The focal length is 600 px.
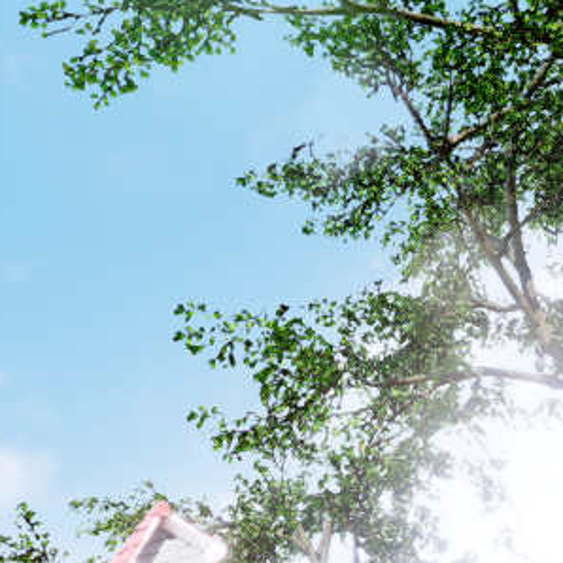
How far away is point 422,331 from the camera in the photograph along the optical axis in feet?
62.4

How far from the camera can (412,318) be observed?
692 inches

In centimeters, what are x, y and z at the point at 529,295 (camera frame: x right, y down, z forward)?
(770, 41, 1766)

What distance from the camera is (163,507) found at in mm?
14084

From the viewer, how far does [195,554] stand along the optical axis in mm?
14136

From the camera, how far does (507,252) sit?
18495 millimetres

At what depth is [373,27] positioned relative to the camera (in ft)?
45.2

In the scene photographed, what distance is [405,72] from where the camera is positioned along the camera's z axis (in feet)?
51.1

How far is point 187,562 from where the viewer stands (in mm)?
13936

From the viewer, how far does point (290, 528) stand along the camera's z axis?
2261cm
